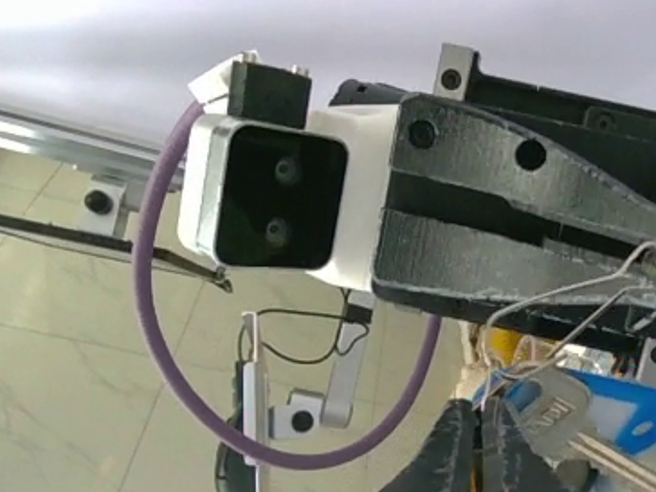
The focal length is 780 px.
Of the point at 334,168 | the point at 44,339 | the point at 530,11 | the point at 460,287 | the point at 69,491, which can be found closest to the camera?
the point at 460,287

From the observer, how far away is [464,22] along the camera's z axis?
0.692 m

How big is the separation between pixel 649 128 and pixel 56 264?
3.285 meters

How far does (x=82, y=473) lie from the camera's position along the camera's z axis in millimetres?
2727

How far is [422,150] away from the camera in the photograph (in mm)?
209

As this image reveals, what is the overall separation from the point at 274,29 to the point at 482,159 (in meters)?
0.560

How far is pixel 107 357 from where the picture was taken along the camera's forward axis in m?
3.021

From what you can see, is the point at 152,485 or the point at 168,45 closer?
the point at 168,45

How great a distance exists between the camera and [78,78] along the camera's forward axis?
0.788 meters

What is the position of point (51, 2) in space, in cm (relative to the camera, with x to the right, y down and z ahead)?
(-23.0, -20.6, 74.7)

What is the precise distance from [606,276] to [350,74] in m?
0.592

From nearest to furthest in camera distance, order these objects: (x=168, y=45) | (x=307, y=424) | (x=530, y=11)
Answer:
(x=530, y=11), (x=168, y=45), (x=307, y=424)

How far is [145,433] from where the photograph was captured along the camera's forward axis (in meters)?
2.826

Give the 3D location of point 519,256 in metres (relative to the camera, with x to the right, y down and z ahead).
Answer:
(0.049, 0.003, 0.193)

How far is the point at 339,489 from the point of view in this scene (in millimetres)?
2916

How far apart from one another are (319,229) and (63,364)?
292.9 centimetres

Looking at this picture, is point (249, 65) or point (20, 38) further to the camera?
point (20, 38)

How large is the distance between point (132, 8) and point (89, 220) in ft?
0.663

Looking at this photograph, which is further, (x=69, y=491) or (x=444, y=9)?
(x=69, y=491)

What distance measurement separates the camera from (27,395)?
9.534 feet

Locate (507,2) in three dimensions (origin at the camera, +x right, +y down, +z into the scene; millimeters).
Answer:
(156, -210, 675)

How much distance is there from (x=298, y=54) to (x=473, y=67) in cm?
53.1

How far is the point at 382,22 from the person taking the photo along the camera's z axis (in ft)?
2.314
